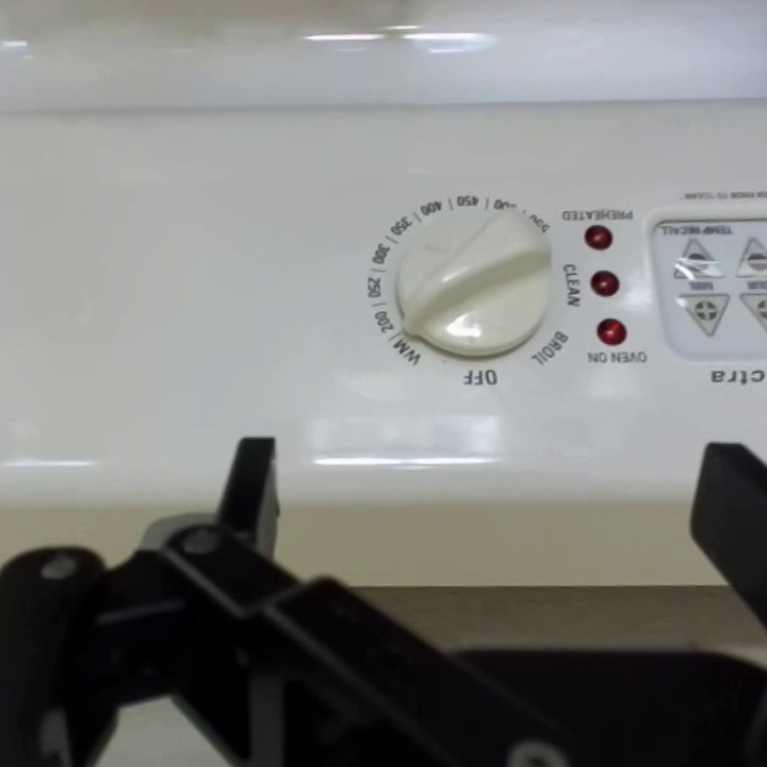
> need width of the white knob
[A] 5.0cm
[B] 3.5cm
A
> Please tell me the depth of the white knob as seen from the camera.
[A] 12.5cm
[B] 25.0cm
B
